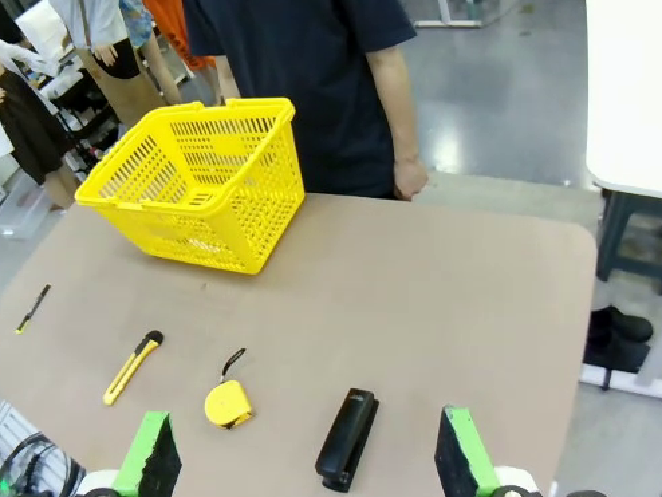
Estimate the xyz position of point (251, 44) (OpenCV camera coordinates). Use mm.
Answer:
(-153, -405, 895)

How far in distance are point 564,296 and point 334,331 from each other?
31.9 centimetres

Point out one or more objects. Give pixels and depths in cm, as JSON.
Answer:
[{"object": "black stapler", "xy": [349, 438], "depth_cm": 51.0}]

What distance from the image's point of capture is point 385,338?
0.63m

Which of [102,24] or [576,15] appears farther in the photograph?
[576,15]

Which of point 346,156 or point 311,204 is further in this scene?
point 346,156

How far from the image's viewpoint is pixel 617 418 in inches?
48.89

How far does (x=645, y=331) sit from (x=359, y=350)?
1153 millimetres

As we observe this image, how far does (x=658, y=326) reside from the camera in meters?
1.40

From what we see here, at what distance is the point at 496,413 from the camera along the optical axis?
0.52m

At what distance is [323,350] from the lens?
64.8 cm

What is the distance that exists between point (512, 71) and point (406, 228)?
240.7cm

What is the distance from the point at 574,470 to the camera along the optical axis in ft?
3.90

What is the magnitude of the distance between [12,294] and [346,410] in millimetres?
896

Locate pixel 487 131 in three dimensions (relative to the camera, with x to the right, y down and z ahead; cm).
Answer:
(80.6, -60.3, 237.1)

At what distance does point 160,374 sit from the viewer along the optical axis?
2.284 ft

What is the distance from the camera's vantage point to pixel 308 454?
1.805 ft

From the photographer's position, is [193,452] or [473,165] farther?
[473,165]
